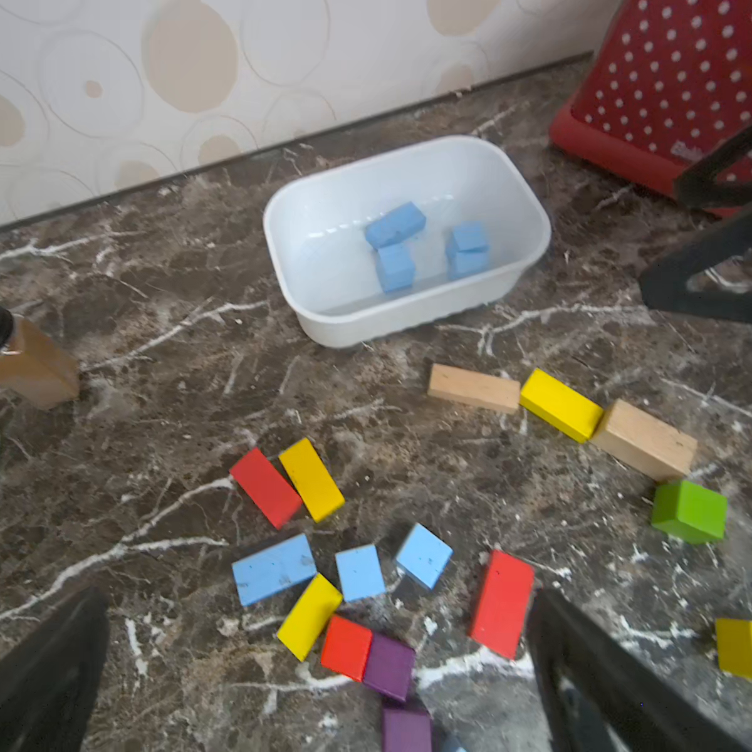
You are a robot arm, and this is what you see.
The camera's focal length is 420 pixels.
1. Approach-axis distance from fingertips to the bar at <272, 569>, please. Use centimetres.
The bar at <272, 569> is 15.9 centimetres ahead.
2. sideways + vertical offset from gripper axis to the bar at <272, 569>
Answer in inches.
Move the gripper 1.3 inches to the left and 7.0 inches down.
